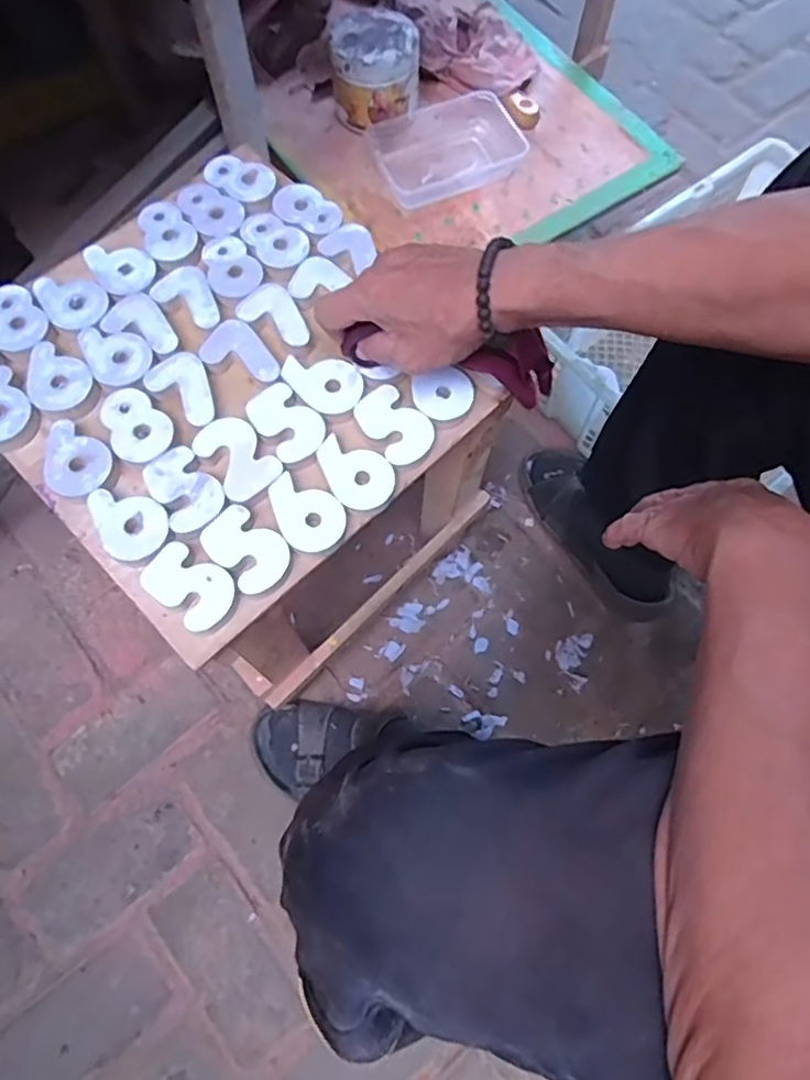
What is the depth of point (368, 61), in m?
0.717
